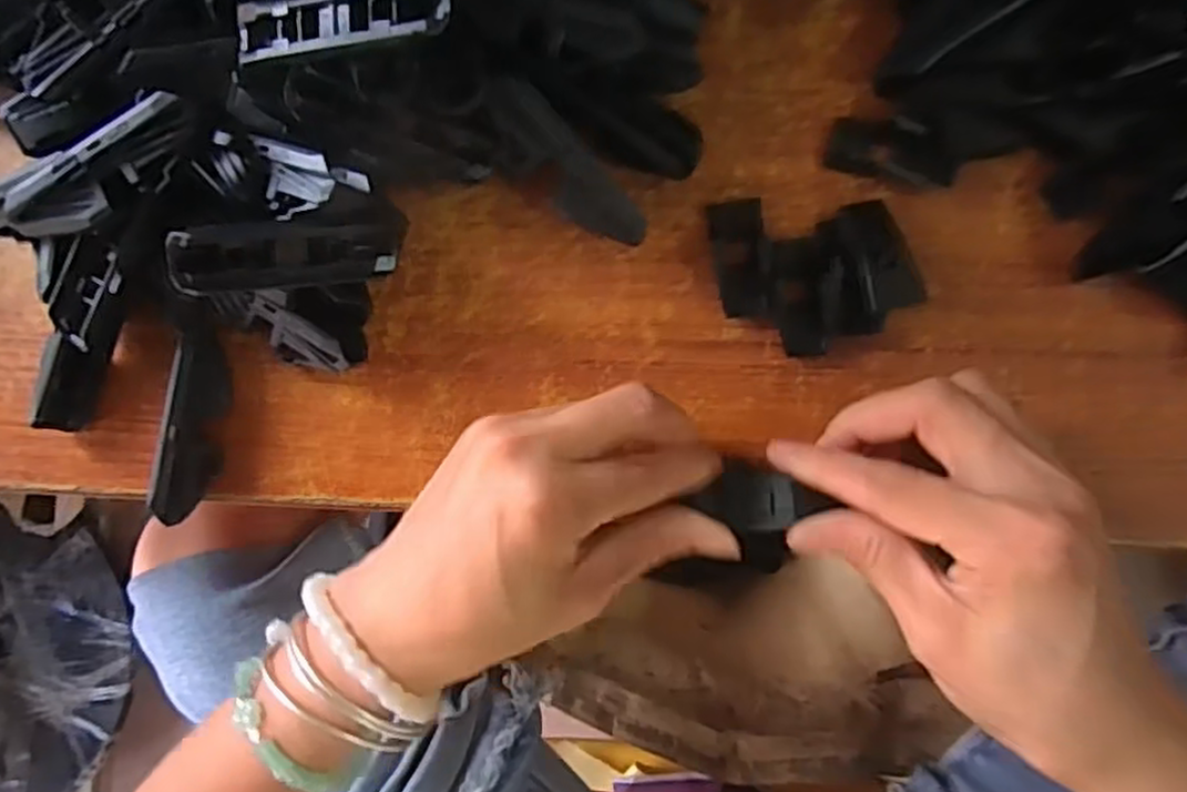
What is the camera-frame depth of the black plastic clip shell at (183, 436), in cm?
29.8
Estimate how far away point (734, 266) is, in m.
0.277
